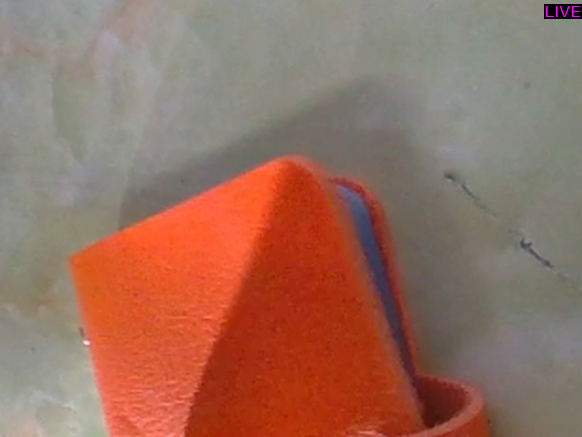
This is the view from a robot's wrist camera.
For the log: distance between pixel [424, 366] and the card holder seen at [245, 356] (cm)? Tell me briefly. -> Close to 2.6cm.
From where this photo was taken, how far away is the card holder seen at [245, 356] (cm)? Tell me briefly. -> Estimated at 10.8cm.
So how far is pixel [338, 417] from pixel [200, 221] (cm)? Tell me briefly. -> About 3.6cm.
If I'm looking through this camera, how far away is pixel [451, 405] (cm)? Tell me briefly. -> Roughly 9.6cm.
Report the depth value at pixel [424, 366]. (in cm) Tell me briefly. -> 10.1cm, roughly.
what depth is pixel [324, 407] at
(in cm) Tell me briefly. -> The depth is 10.0cm.
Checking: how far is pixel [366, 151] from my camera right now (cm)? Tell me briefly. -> 10.5cm from the camera.
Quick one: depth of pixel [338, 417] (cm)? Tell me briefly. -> I'd estimate 9.9cm.
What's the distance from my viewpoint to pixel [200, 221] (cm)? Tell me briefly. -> It's about 11.1cm away.
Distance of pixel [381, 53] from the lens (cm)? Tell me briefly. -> Estimated at 10.2cm.
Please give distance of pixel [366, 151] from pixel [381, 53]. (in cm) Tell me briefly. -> Roughly 1.3cm.
